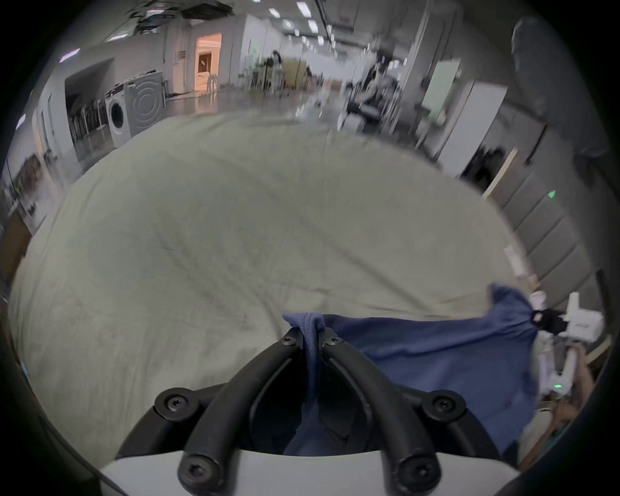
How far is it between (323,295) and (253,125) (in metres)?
0.64

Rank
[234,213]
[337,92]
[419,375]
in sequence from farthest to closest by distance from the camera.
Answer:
[337,92] > [234,213] > [419,375]

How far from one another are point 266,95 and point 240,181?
210.02 inches

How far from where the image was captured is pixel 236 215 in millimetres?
267

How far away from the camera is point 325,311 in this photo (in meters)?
0.21

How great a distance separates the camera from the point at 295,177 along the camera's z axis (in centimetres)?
36.2

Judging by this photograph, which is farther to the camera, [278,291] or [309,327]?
[278,291]

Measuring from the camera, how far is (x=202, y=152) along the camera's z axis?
374 mm

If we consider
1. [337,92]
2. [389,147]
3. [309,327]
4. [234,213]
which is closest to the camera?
[309,327]

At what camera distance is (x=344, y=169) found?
435 mm

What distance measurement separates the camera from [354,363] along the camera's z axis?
7.0cm

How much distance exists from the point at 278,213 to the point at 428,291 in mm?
279

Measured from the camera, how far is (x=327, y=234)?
0.28m

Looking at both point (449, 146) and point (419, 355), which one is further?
point (449, 146)

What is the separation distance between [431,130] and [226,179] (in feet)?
14.59

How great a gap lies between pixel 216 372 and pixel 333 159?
0.51m

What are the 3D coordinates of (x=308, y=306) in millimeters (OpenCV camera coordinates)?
(-2, 68, 207)

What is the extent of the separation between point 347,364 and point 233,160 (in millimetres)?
438

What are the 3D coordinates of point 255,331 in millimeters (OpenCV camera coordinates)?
(-58, 88, 177)

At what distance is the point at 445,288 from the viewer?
0.893 feet

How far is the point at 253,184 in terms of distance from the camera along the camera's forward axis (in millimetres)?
322

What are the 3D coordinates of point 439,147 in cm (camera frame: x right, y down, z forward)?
(239.7, -188.4, 251.0)

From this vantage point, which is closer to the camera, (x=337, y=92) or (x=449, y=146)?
(x=449, y=146)
